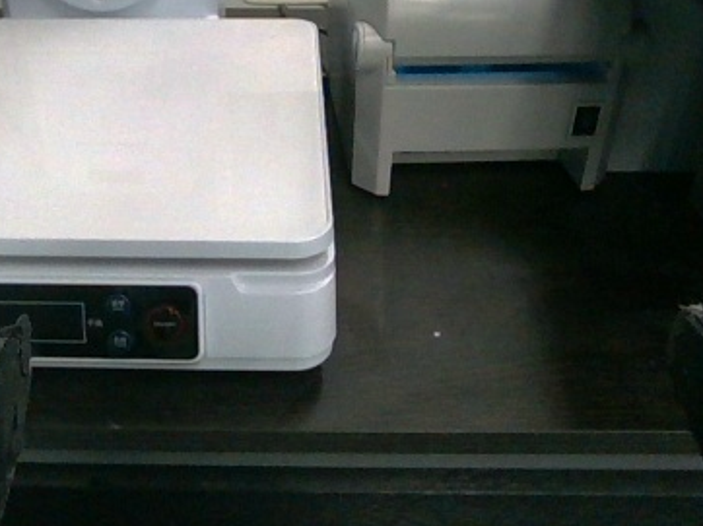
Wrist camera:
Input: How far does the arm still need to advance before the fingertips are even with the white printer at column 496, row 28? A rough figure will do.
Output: 38cm.
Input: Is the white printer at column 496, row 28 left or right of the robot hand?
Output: Right.
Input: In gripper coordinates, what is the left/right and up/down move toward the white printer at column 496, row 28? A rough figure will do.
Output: Right: 12cm and down: 9cm.
